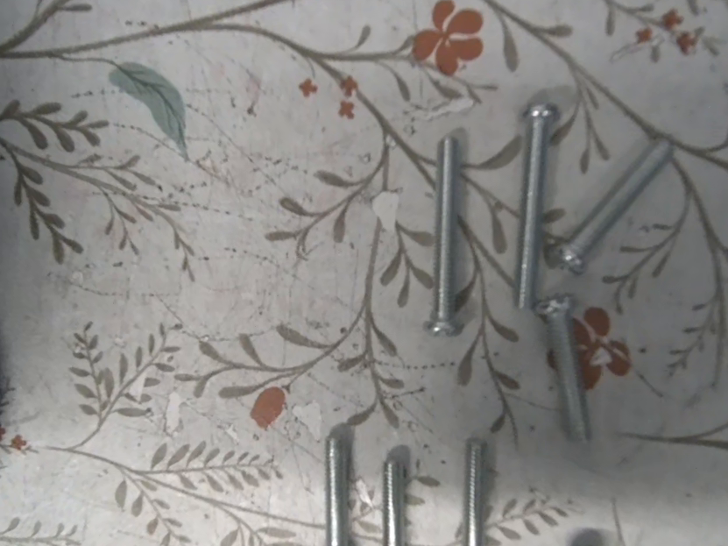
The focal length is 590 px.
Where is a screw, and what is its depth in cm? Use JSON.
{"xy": [607, 214], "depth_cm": 13.4}
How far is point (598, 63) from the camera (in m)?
0.135
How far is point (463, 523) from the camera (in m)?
0.148
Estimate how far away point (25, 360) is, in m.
0.161
